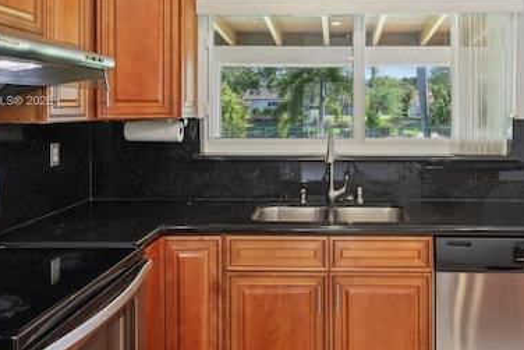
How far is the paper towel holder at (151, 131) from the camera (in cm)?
259.0
